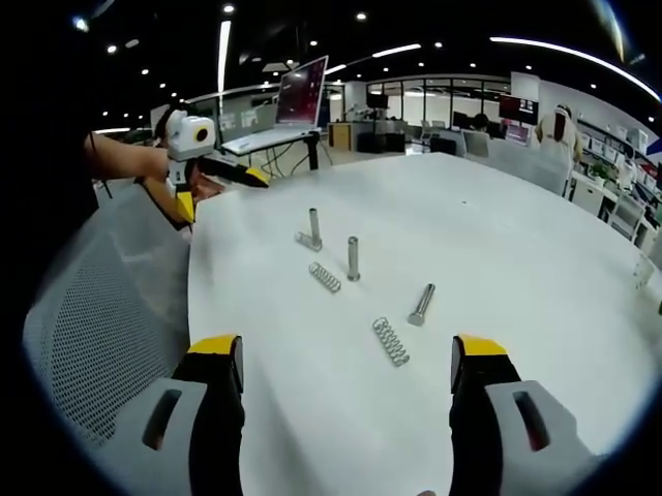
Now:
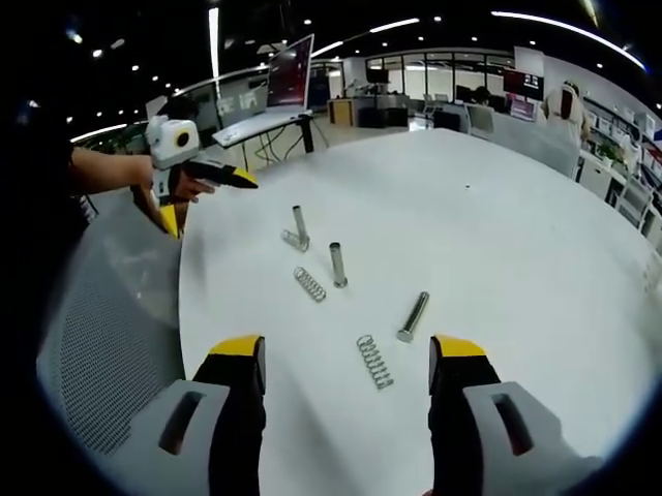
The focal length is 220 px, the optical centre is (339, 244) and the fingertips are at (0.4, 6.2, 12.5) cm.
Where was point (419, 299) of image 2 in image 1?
[427, 289]
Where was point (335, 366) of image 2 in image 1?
[353, 346]
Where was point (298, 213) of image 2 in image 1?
[313, 215]
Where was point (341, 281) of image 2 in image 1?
[355, 276]
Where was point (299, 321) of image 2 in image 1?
[315, 309]
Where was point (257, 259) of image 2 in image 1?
[270, 257]
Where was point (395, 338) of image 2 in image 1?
[407, 322]
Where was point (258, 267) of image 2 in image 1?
[272, 263]
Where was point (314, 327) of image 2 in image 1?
[330, 314]
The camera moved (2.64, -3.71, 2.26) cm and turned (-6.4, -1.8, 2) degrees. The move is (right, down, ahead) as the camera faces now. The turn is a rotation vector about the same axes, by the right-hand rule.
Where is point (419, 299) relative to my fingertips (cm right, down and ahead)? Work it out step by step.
Match in image 1: (427, 289)
Lens distortion: small
With the camera's turn undone = (427, 289) rotated by (6.4, 1.8, -2) degrees = (435, 261)
Disparity in y = 261 - 299 = -38 px
Pixels from centre = 261 - 244 = 17 px
Depth = (focal length · move down - pixels from centre · move ahead) / disparity = (220 · (-3.71) - 17 · 2.26) / (-38) = (-816.2 - 38.42) / (-38) = -854.62 / (-38) = 22.5 cm
Right of the camera ≈ 8.9 cm
Down from the camera ≈ 6.1 cm
Offset = (right, down, depth) - fingertips = (8.9, 6.1, 22.5) - (0.4, 6.2, 12.5) = (8.5, -0.1, 10.0) cm
Would closing now pinch that exact spot? no
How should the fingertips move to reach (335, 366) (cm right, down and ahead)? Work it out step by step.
Match in image 1: (353, 346)
Lens distortion: too large to triangulate
Estimated depth ≈ 18.3 cm
Right of the camera ≈ -0.3 cm
Down from the camera ≈ 11.4 cm
Offset = (right, down, depth) - fingertips = (-0.3, 11.4, 18.3) - (0.4, 6.2, 12.5) = (-0.7, 5.2, 5.8) cm
Would closing now pinch that exact spot? no
